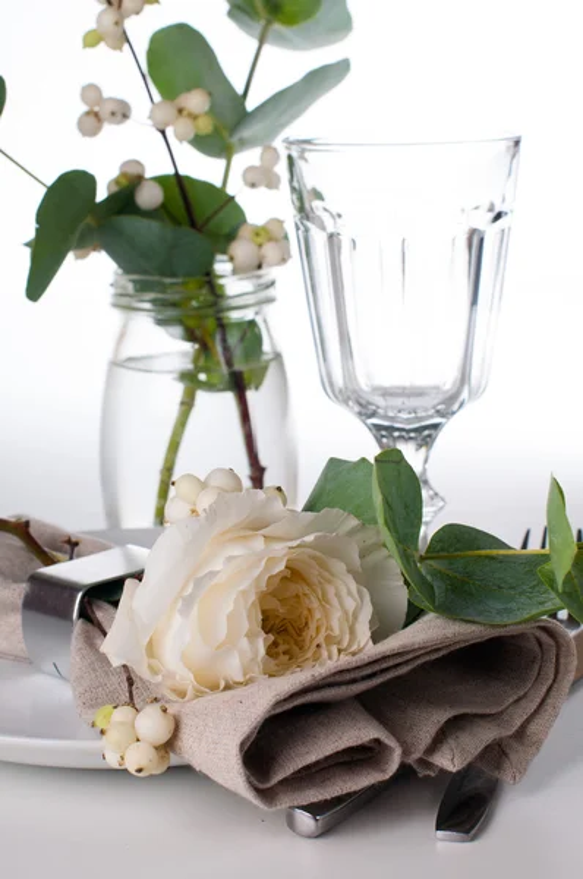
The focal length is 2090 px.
Input: Tell me the distance between the clear wine glass at 403,279 and the plant stem at 221,330.
[a] 13.3 centimetres
[b] 9.3 centimetres
[c] 19.0 centimetres
[d] 6.5 centimetres
Output: b
Input: The glass mason jar: less than 200 centimetres from camera?
[a] Yes
[b] No
Output: a
Input: Estimate the distance from the camera to the plant stem at 221,330.
[a] 46.2 centimetres
[b] 155.2 centimetres
[c] 84.7 centimetres
[d] 284.3 centimetres
Output: c
